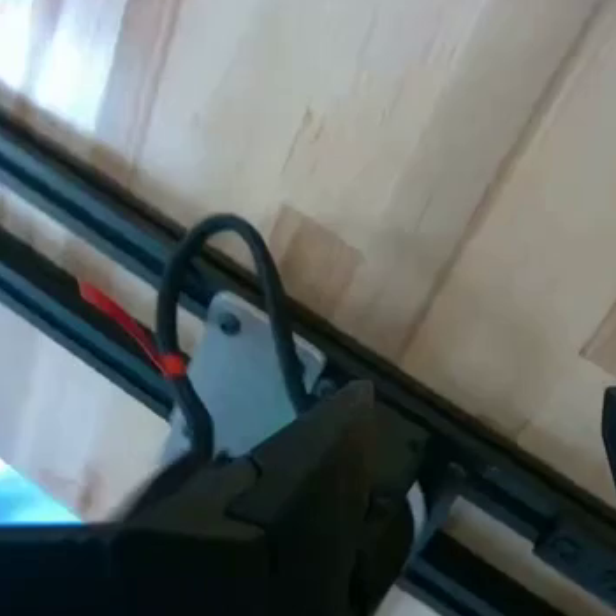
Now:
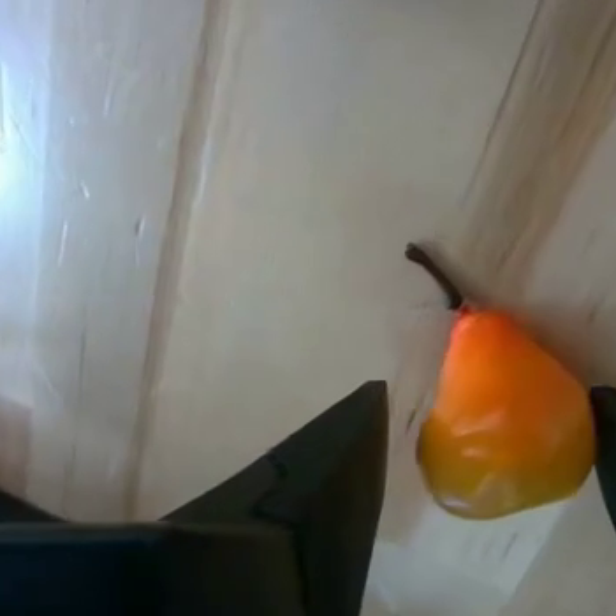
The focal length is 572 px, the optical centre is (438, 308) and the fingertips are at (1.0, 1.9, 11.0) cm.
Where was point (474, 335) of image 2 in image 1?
out of view
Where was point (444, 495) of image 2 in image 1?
out of view
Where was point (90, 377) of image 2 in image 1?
[424, 228]
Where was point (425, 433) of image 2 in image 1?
out of view
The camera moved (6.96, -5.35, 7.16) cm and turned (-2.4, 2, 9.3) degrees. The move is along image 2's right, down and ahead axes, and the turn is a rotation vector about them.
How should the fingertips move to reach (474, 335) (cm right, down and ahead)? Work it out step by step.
In image 1: out of view, so can't triangulate
Depth ≈ 10.6 cm
Right of the camera = (x - centre x) × depth / focal length = (474 - 438) × 10.6 / 572 = 0.7 cm
Down from the camera = (y - centre y) × depth / focal length = (335 - 308) × 10.6 / 572 = 0.5 cm
From the fingertips = (right, down, depth) - fingertips = (0.7, 0.5, 10.6) - (1.0, 1.9, 11.0) = (-0.3, -1.4, -0.4) cm
Between the fingers? maybe
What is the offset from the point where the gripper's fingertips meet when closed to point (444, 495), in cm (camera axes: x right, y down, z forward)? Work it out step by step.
In image 1: out of view, so can't triangulate
Depth ≈ 10.0 cm
Right of the camera = (x - centre x) × depth / focal length = (444 - 438) × 10.0 / 572 = 0.1 cm
Down from the camera = (y - centre y) × depth / focal length = (495 - 308) × 10.0 / 572 = 3.3 cm
From the fingertips = (right, down, depth) - fingertips = (0.1, 3.3, 10.0) - (1.0, 1.9, 11.0) = (-0.9, 1.4, -1.0) cm
Between the fingers? yes
